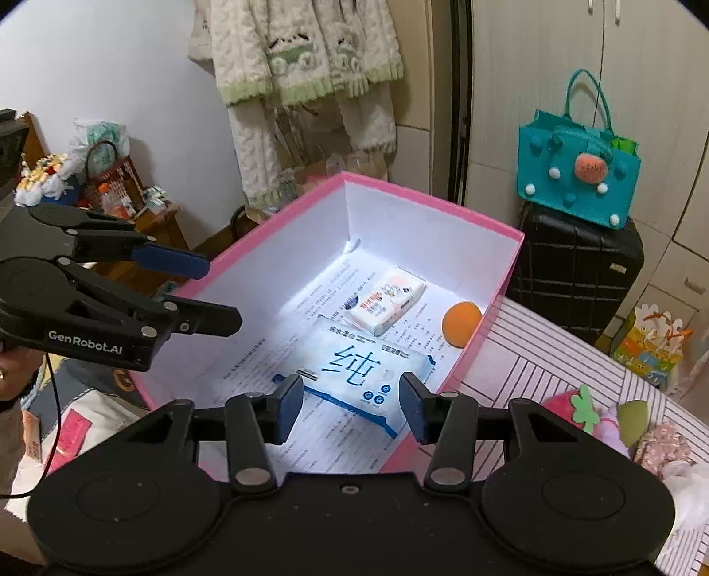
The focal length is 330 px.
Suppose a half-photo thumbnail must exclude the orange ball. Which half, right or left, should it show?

left

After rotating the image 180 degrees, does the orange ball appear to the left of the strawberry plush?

no

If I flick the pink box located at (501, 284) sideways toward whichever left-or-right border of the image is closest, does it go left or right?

right

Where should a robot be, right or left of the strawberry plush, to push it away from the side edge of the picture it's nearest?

right

